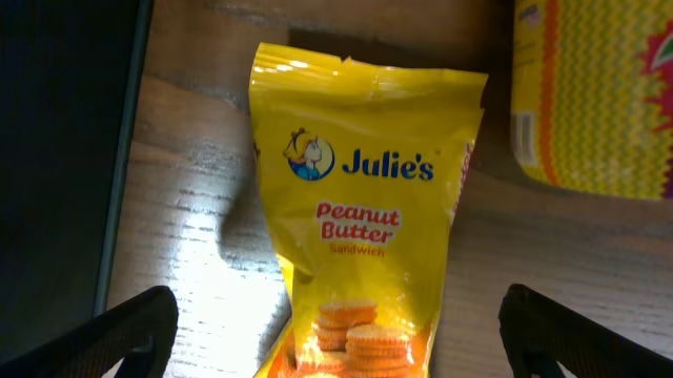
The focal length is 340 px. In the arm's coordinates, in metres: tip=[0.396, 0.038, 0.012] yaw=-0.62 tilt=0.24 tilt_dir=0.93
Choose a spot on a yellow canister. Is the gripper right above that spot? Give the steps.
Yellow canister: at (592, 95)
Spot straight below the gripper: (332, 312)
Offset right in the picture ~ 0.048 m
Offset up in the picture ~ 0.057 m
Picture right, in the arm's axes = (cos(yaw), sin(yaw)) = (cos(-0.62), sin(-0.62)) = (0.814, -0.581)
Picture up, in the arm's axes = (-sin(yaw), cos(yaw)) = (0.581, 0.814)
Move = offset right * picture right + offset up * picture up = 0.048 * (0.814, -0.581) + 0.057 * (0.581, 0.814) = (0.072, 0.019) m
Goal = tip + move = (0.396, 0.038) + (0.072, 0.019) = (0.468, 0.057) m
Distance to move = sqrt(0.072**2 + 0.019**2) = 0.074 m
Lined up (within 0.02 m)? 0.074 >= 0.02, so no
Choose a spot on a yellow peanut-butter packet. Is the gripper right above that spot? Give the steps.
Yellow peanut-butter packet: at (365, 127)
Spot straight below the gripper: (332, 312)
Offset right in the picture ~ 0.008 m
Offset up in the picture ~ 0.051 m
Picture right, in the arm's axes = (cos(yaw), sin(yaw)) = (cos(-0.62), sin(-0.62)) = (0.814, -0.581)
Picture up, in the arm's axes = (-sin(yaw), cos(yaw)) = (0.581, 0.814)
Move = offset right * picture right + offset up * picture up = 0.008 * (0.814, -0.581) + 0.051 * (0.581, 0.814) = (0.036, 0.037) m
Goal = tip + move = (0.396, 0.038) + (0.036, 0.037) = (0.432, 0.075) m
Distance to move = sqrt(0.036**2 + 0.037**2) = 0.052 m
Lined up (within 0.02 m)? 0.052 >= 0.02, so no
